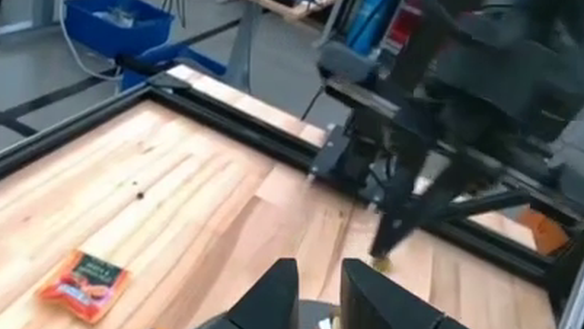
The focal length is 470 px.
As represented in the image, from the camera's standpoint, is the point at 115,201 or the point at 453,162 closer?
the point at 453,162

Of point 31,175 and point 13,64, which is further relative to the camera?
point 13,64

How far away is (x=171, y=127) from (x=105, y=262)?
32.1 centimetres

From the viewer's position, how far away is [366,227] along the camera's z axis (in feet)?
2.34

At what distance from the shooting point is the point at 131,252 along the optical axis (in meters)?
0.51

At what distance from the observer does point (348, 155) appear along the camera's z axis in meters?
0.75

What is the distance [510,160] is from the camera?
26.4cm

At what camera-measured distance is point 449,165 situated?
268 millimetres

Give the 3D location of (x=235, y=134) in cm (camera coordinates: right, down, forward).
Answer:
(-9.6, -4.9, 79.4)

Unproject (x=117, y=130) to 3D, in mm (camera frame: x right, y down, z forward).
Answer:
(-260, -50, 697)

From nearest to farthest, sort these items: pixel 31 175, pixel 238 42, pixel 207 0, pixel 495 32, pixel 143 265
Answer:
pixel 495 32
pixel 143 265
pixel 31 175
pixel 238 42
pixel 207 0

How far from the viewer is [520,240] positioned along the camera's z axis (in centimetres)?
83.7

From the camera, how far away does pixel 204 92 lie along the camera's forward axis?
2.829 ft

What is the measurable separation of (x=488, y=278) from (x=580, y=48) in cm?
54.8

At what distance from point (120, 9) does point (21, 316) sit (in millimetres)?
3087

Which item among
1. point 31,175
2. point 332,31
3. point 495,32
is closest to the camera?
point 495,32

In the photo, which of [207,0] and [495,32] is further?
[207,0]

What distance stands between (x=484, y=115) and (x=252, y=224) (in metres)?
0.41

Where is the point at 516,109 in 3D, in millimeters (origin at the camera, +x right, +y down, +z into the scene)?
(114, -27, 245)

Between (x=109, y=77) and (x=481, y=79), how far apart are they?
2649 mm

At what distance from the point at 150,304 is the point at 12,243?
154 mm

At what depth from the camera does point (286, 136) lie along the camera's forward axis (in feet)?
2.71

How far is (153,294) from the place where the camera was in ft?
1.54
